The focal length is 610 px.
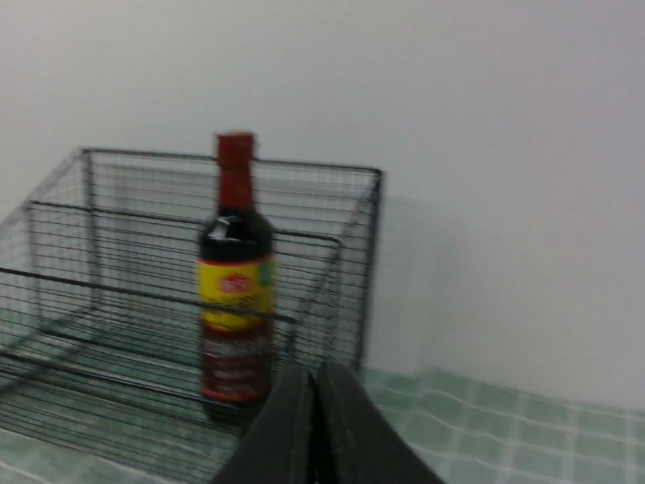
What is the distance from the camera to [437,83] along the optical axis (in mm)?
544

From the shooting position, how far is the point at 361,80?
1.851 ft

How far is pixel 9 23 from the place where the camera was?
0.68 m

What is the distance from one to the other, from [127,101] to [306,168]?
8.44 inches

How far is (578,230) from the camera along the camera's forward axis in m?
0.55

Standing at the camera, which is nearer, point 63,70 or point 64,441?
point 64,441

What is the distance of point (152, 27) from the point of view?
2.026 ft

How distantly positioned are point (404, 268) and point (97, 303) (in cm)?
39.3

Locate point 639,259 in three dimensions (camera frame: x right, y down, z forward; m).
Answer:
(0.272, 0.015, 0.543)

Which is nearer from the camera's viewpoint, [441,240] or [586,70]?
[586,70]

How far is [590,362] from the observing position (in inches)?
23.24

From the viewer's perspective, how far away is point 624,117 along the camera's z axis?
507 mm

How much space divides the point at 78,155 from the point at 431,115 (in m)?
0.40

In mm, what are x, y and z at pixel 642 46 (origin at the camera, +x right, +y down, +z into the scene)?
(245, -150, 487)

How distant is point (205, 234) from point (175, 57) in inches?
10.19

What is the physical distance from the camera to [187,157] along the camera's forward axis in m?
0.64

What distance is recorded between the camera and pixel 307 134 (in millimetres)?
599

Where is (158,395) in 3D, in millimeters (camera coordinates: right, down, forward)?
(-161, 150, 587)

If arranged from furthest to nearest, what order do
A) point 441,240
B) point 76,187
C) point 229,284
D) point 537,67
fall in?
point 76,187 > point 441,240 > point 537,67 > point 229,284

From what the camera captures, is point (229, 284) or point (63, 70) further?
point (63, 70)

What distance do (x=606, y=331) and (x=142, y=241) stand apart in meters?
0.49

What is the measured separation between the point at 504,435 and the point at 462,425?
0.04m

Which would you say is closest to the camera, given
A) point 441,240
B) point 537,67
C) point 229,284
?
point 229,284
